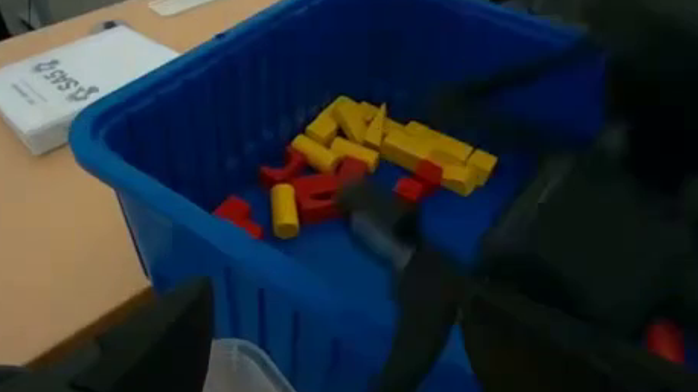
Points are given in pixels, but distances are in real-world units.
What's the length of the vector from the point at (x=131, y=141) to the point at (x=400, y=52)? 37.7 centimeters
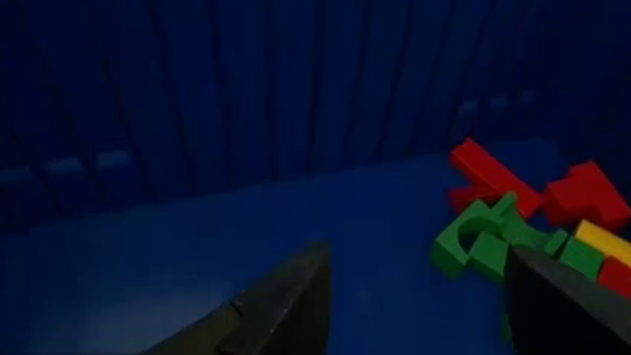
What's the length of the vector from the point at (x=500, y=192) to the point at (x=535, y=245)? 5.5 centimeters
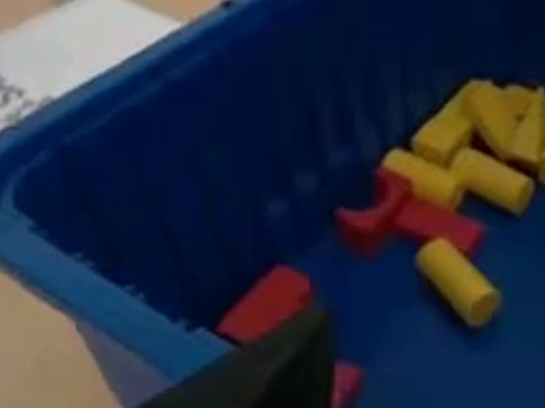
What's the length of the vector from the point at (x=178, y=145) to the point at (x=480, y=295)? 20.9 centimeters
